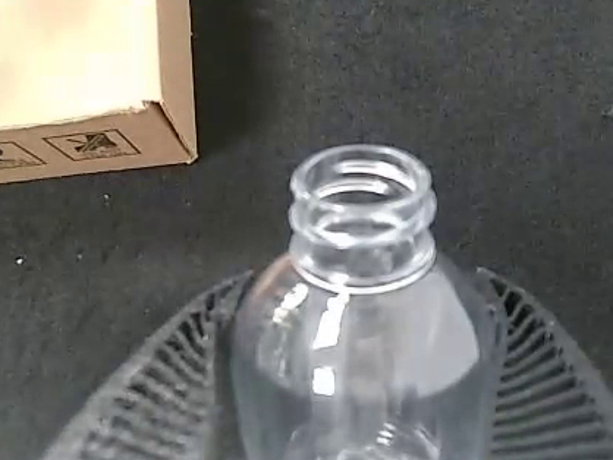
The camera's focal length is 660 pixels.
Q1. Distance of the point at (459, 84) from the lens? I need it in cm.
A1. 24.3 centimeters

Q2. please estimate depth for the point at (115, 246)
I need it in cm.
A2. 23.9 centimeters

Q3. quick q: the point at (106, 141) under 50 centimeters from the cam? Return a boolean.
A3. true

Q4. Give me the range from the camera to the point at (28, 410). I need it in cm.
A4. 22.8 centimeters

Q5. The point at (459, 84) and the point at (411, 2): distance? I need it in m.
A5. 0.039 meters

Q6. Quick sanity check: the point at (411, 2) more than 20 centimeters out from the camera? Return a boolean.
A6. true

